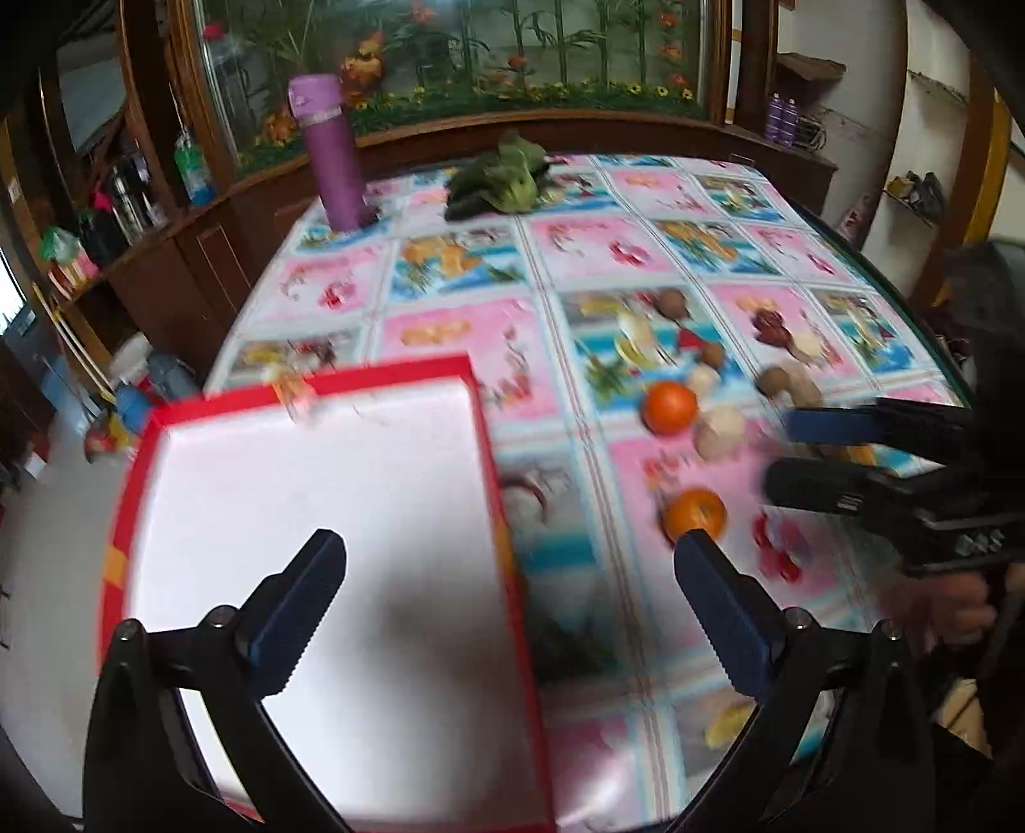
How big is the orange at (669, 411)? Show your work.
Real span ≈ 3.0 cm
Edge pixels: (669, 380), (669, 435)
Apparent span = 435 - 380 = 55 px
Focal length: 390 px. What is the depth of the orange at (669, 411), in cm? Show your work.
Distance from the camera = focal length × real span / apparent span = 390 × 3.0 / 55 = 21.3 cm
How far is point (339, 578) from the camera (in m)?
0.10
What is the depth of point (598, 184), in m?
0.45
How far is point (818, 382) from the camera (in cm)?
23.6
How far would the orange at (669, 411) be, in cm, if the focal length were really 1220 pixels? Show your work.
Distance from the camera = focal length × real span / apparent span = 1220 × 3.0 / 55 = 66.5 cm
